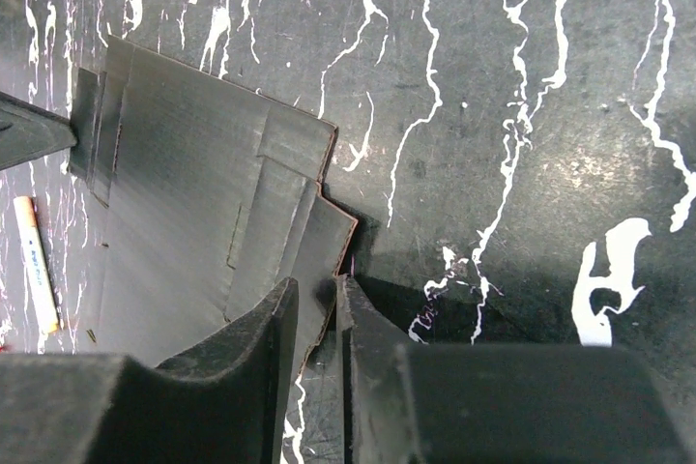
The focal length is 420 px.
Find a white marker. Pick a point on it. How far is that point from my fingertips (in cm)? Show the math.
Where the fingertips would meet: pixel (314, 286), depth ≈ 14.9 cm
White marker: pixel (23, 205), depth ≈ 36.3 cm
Forward = object depth - fingertip depth = 36.3 - 14.9 = 21.4 cm
Right of the fingertips ≈ -26.6 cm
Down from the fingertips ≈ -4.5 cm
Distance = √(forward² + right² + down²) = √(21.4² + (-26.6)² + (-4.5)²) = 34.4 cm
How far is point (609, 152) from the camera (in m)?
0.100
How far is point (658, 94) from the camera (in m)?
0.094
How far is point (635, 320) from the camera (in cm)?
10.0
